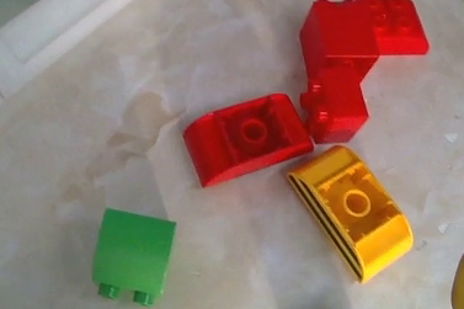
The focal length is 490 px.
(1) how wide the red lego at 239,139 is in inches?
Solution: 1.4 inches
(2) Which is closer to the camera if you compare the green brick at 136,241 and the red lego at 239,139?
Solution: the green brick
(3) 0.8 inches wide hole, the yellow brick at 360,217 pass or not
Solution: no
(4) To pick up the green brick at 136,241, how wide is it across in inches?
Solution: 1.2 inches
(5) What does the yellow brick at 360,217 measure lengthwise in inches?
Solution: 2.3 inches
